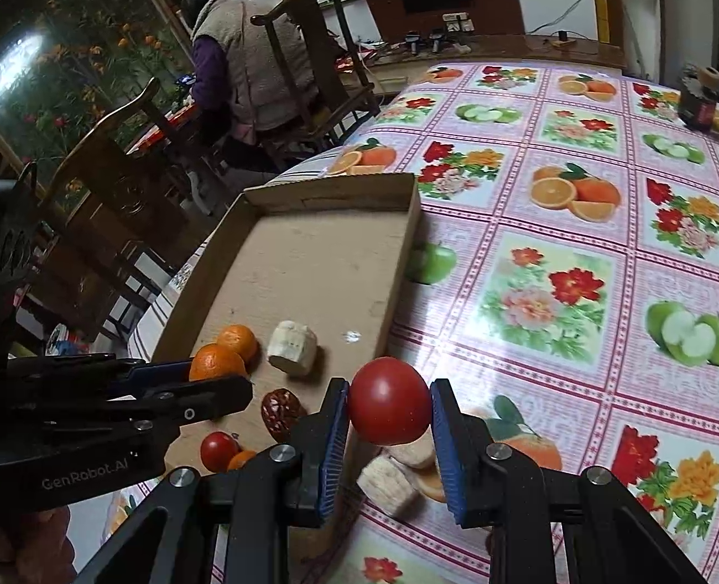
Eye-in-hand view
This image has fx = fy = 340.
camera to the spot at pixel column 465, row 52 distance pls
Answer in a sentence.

The estimated depth of the spot at pixel column 465, row 52 from the camera is 154.4cm.

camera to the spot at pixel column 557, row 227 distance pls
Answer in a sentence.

The estimated depth of the spot at pixel column 557, row 227 from the camera is 24.4cm.

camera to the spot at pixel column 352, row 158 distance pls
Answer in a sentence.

The estimated depth of the spot at pixel column 352, row 158 from the camera is 39.4cm.

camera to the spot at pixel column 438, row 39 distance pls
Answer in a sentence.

The estimated depth of the spot at pixel column 438, row 39 from the camera is 163.8cm.

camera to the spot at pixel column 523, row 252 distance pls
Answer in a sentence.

The estimated depth of the spot at pixel column 523, row 252 from the camera is 24.5cm.

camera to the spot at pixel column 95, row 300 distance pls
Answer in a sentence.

The estimated depth of the spot at pixel column 95, row 300 from the camera is 159.7cm.

